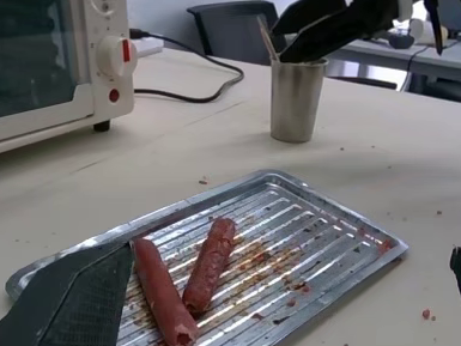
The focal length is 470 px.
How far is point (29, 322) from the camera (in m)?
0.066
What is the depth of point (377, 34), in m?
0.407
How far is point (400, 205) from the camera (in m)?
0.400
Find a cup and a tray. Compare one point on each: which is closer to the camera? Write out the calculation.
Cup: pixel (297, 97), depth ≈ 48.5 cm
Tray: pixel (273, 266), depth ≈ 30.1 cm
Depths: 30.1 < 48.5
Closer: tray
